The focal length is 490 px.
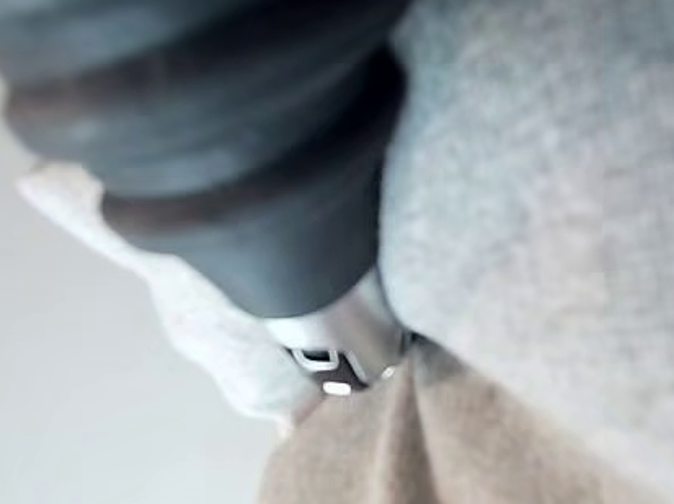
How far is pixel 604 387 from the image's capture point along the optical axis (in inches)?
2.45

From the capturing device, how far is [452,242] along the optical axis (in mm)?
76

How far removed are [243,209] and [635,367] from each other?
5.5 cm

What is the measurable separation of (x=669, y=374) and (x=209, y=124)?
0.064 m

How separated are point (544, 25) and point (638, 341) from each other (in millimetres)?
41

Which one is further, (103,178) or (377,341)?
(377,341)

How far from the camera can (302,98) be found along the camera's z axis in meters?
0.063

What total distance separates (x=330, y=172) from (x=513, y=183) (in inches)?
1.01

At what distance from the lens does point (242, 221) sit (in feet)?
0.227

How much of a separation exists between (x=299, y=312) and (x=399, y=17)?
1.93 inches

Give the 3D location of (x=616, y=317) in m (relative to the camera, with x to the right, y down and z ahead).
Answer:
(0.036, 0.008, 0.060)

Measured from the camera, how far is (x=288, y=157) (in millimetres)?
68

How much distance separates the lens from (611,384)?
0.202ft

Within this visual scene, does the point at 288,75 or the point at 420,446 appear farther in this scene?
the point at 420,446

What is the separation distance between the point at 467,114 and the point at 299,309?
1.65 inches

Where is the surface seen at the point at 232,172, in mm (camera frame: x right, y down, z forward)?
(-14, -11, 67)

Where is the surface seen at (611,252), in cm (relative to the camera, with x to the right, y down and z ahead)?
(3.5, 0.0, 6.0)

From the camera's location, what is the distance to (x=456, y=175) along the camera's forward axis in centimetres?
7.2

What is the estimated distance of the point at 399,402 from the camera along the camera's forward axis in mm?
96

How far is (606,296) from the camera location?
0.060 m
